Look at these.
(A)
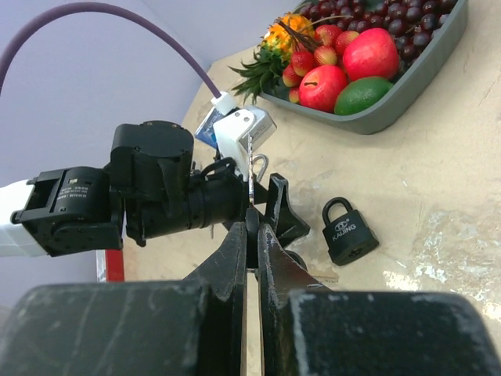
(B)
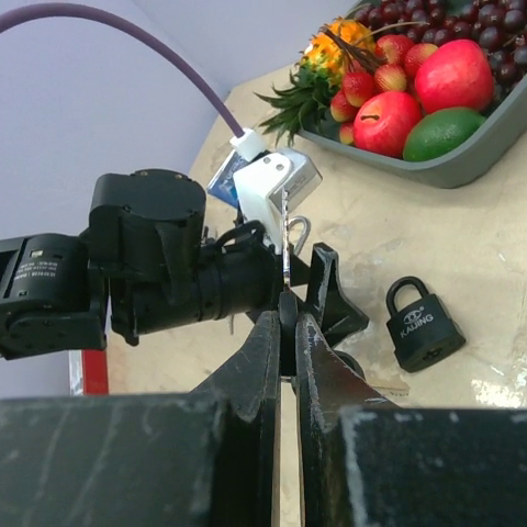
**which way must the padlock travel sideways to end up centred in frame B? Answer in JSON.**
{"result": "left"}

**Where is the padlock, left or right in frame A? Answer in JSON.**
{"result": "right"}

